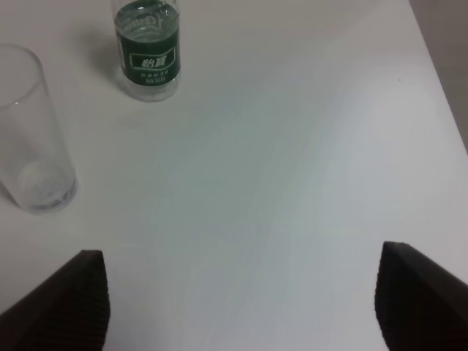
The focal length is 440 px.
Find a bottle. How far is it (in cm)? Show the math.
Location: (147, 23)
Edges: (119, 51), (178, 49)
Span in the image = sqrt((178 - 119)^2 + (51 - 49)^2) = 59 px
Real span ≈ 5.4 cm
Depth = focal length * real span / span in the image = 440 * 5.4 / 59 = 40.3 cm
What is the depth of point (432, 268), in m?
0.095
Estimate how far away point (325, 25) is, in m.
0.566
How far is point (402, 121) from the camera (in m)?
0.469
